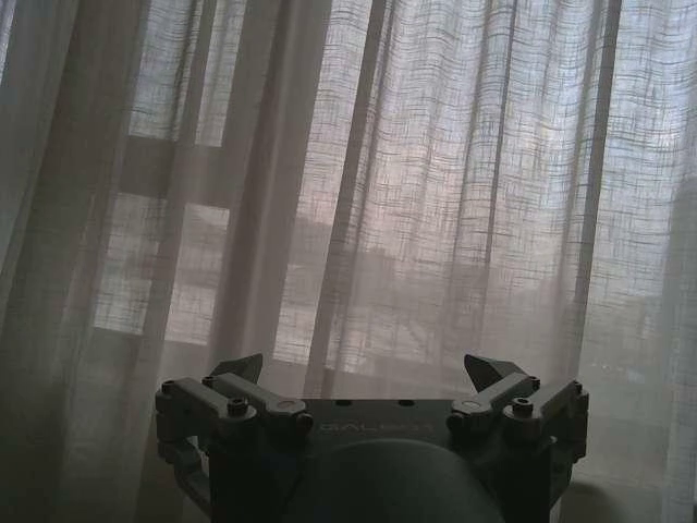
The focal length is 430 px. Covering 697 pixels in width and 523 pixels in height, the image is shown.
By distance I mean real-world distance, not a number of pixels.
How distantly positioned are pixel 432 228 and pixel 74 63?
705mm

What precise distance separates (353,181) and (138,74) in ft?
1.434

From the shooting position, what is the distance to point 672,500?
2.293 ft

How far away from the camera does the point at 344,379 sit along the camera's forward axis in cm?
71.6

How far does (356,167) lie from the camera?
0.728 meters

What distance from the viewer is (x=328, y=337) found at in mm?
721

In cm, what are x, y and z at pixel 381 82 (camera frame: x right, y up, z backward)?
(6.8, 32.4, -74.8)

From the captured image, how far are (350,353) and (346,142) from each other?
378 millimetres

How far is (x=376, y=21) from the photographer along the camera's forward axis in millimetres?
738

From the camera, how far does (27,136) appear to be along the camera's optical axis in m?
0.828

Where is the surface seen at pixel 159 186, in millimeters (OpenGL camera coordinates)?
(-322, 139, -746)

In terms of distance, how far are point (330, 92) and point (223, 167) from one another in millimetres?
238

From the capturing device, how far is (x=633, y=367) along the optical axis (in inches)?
28.72

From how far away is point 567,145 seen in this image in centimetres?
75.1

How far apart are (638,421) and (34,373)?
105.9cm

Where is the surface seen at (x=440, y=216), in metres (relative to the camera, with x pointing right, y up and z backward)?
(0.174, 0.088, -0.760)

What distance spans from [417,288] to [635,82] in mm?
530

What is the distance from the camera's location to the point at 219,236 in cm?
76.2
